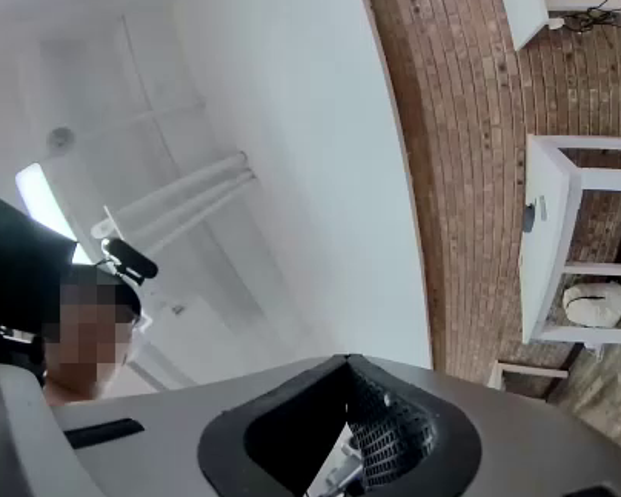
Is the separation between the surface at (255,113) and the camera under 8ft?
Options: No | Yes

Yes

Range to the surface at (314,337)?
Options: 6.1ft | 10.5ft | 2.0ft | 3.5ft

10.5ft

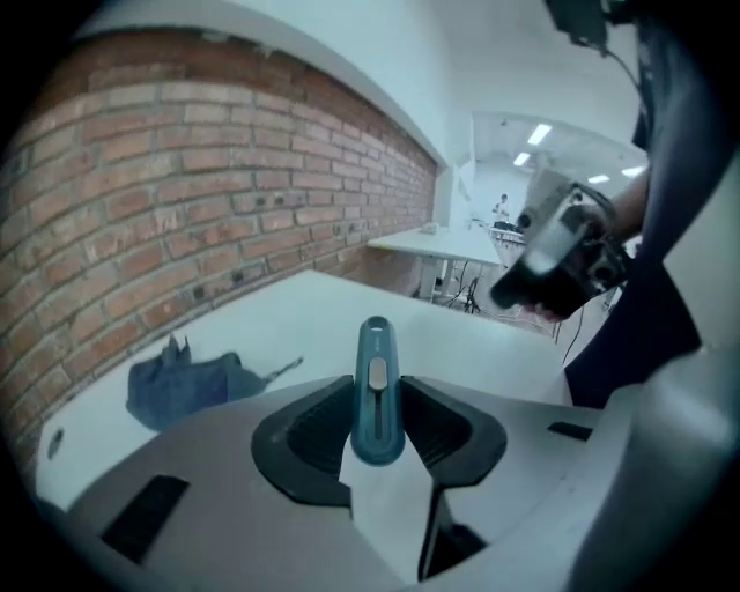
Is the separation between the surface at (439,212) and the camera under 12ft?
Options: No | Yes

Yes

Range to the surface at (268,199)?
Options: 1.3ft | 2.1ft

1.3ft

